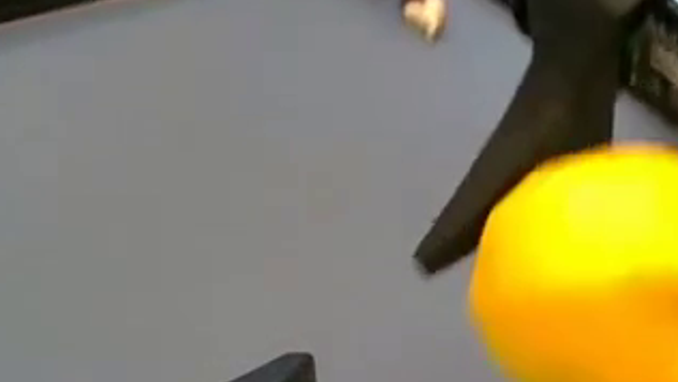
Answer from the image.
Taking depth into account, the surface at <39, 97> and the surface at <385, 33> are 24.7 centimeters apart.
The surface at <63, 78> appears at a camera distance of 43.6 centimeters.
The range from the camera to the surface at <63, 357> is 31.2 centimeters.
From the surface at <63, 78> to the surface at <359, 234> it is 18.9 centimeters.
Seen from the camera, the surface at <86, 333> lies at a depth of 32.1 centimeters.
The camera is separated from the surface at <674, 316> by 11.6 centimeters.
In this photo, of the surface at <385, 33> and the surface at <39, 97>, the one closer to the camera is the surface at <39, 97>.
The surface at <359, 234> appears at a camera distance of 39.7 centimeters.
